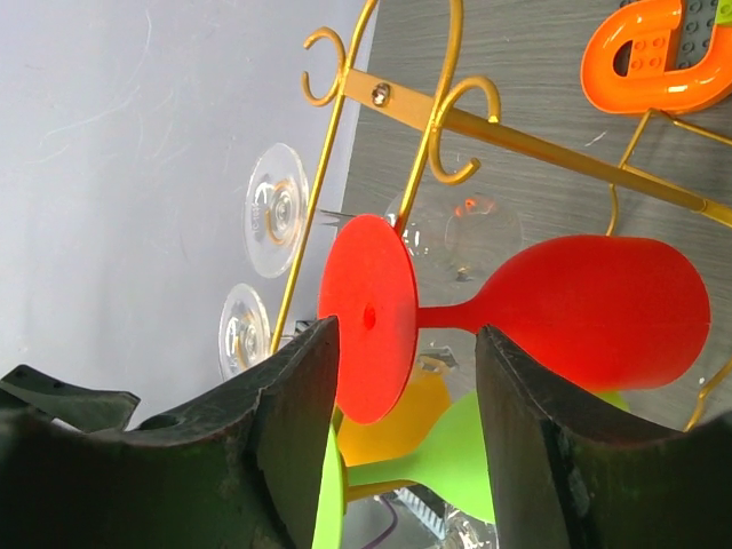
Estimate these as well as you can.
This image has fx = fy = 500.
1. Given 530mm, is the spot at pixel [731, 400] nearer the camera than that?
Yes
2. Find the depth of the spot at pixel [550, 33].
508mm
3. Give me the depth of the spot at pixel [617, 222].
443mm
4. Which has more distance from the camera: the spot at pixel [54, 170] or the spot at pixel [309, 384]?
The spot at pixel [54, 170]
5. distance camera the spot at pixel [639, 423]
72mm
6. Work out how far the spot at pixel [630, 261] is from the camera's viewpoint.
216mm
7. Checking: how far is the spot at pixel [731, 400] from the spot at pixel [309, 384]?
400mm
